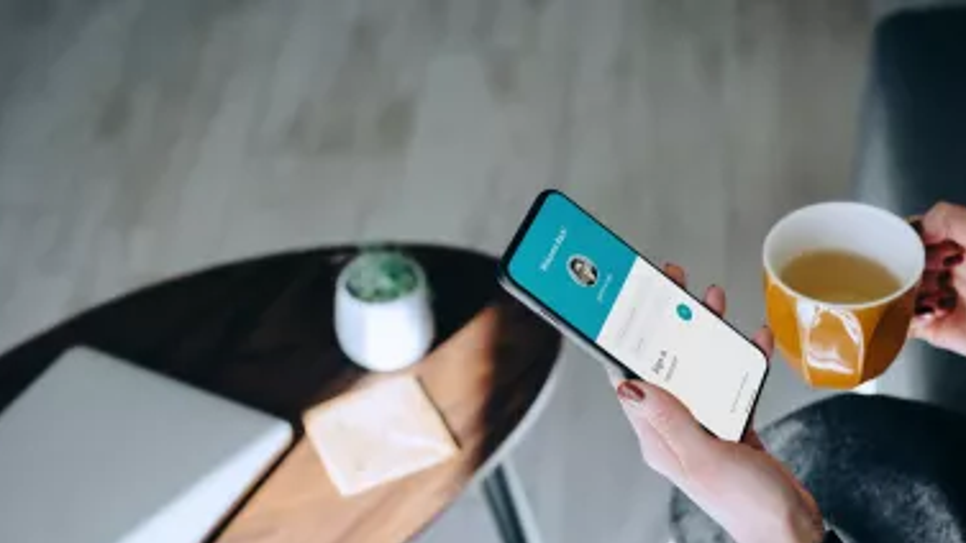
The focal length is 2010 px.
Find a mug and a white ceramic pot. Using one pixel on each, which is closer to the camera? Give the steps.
Mug: at (836, 324), depth ≈ 112.3 cm
White ceramic pot: at (383, 326), depth ≈ 134.0 cm
Compare the depths: 112.3 < 134.0
Answer: mug
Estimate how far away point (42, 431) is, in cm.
132.8
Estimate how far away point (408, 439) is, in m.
1.329
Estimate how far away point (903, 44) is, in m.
1.701
